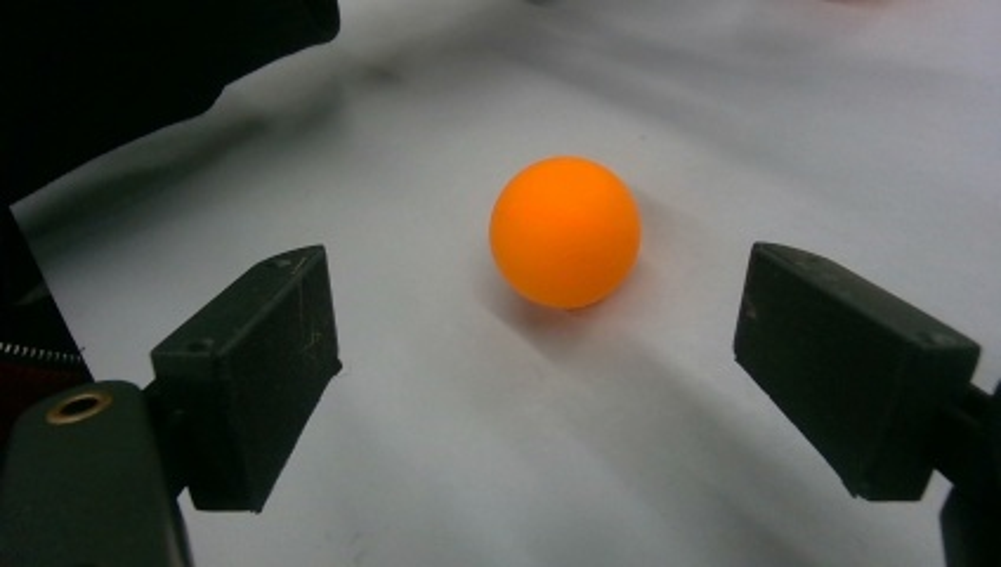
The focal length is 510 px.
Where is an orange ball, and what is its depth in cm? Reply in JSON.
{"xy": [565, 220], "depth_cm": 12.4}
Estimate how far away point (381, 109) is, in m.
0.220
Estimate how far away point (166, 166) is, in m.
0.249
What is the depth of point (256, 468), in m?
0.071
